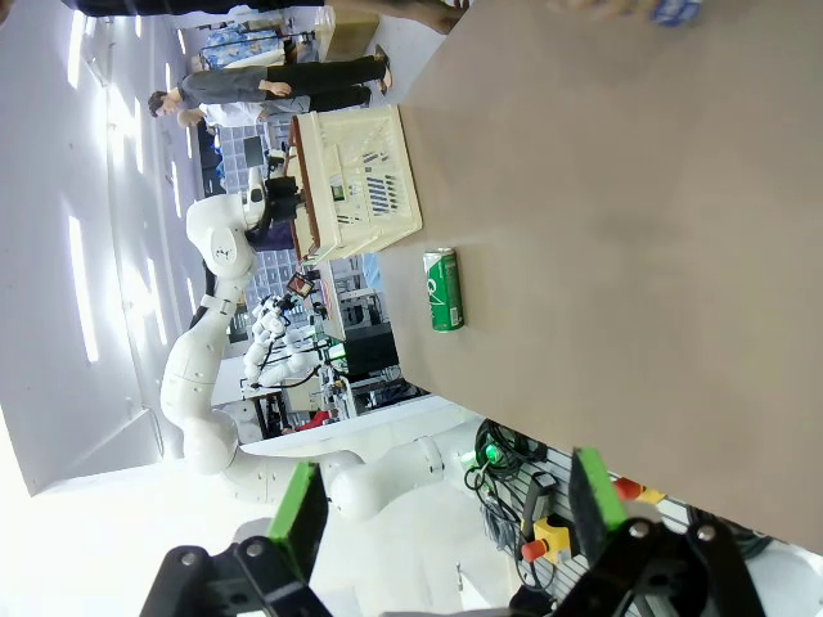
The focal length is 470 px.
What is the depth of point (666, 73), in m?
0.27
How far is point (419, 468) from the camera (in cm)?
98.7
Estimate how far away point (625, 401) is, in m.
0.41
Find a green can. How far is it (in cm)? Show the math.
Pixel: (439, 262)
Opposite edges: (438, 248), (450, 331)
Apparent size = sqrt((450 - 438)^2 + (331 - 248)^2) = 84 px
Actual size: about 13.3 cm
Distance from the camera = focal length * actual size / apparent size = 470 * 13.3 / 84 = 74.4 cm
